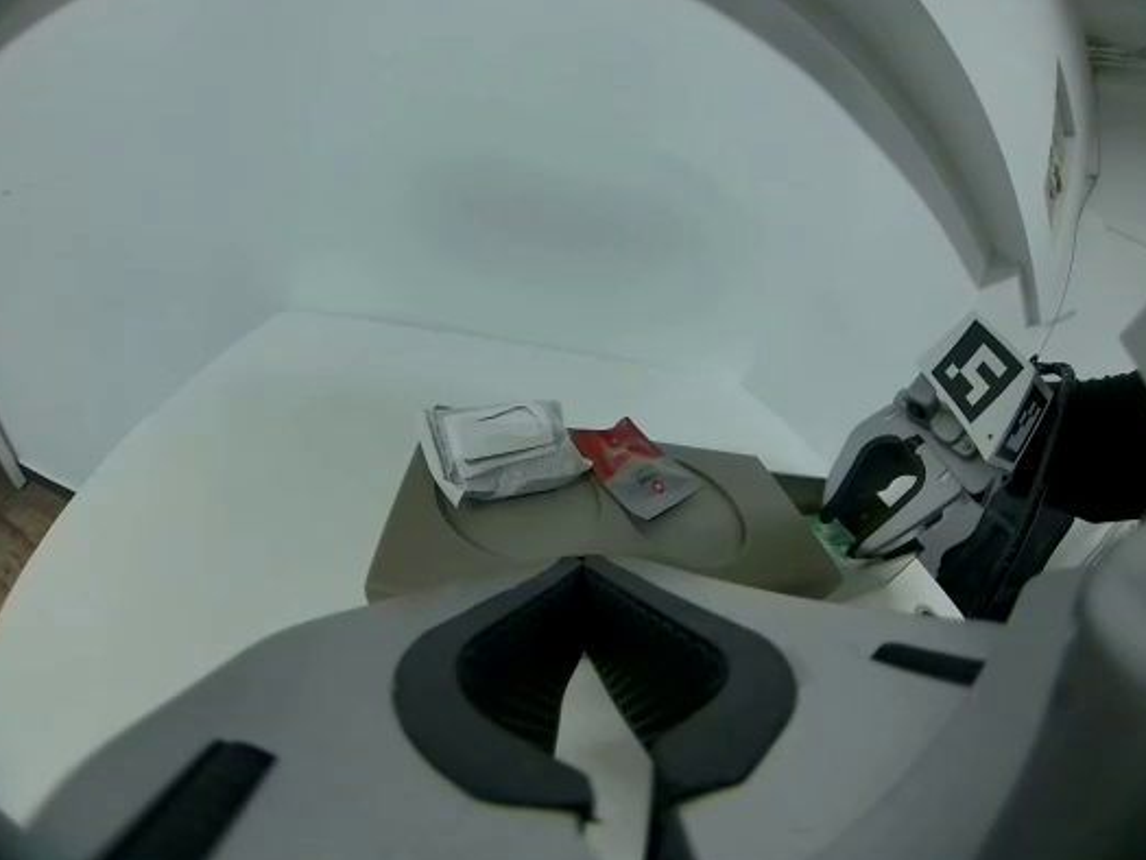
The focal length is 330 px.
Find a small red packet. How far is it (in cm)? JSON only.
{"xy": [649, 483], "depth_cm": 18.2}
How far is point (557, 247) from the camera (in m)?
0.42
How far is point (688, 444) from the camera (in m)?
0.36
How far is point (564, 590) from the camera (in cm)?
9.3
